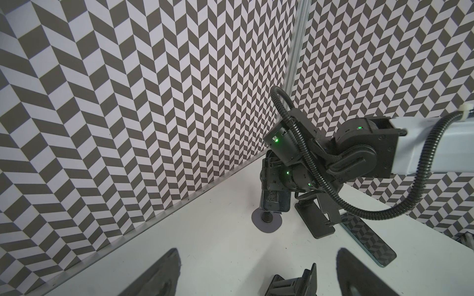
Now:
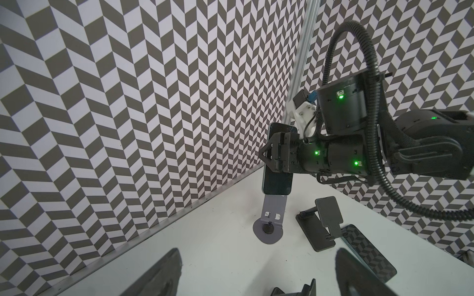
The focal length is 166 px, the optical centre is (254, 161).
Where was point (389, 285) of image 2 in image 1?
[388, 270]
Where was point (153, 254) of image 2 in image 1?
[150, 247]
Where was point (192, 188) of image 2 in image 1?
[189, 179]
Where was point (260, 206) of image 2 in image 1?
[259, 196]
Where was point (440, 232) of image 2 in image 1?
[438, 216]
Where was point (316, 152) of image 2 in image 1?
moved
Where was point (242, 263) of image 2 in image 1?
[242, 252]
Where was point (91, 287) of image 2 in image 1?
[87, 281]
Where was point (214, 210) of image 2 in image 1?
[211, 202]
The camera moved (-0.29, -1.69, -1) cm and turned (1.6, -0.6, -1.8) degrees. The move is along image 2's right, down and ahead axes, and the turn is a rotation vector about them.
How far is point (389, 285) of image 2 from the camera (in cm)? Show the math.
Same point in image 1: (388, 270)
Lens distortion: small, but non-square pixels can throw off triangulation
Estimated depth ~ 40.4 cm
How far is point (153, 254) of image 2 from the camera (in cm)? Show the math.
Same point in image 1: (150, 247)
Lens distortion: small, but non-square pixels can throw off triangulation
Estimated depth ~ 38.3 cm
